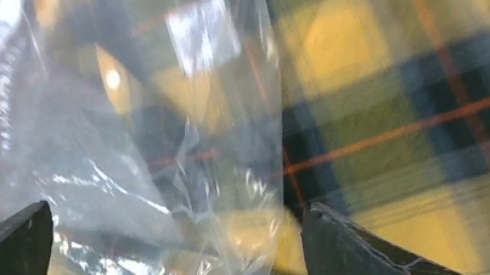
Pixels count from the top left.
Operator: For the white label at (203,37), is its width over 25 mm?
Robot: yes
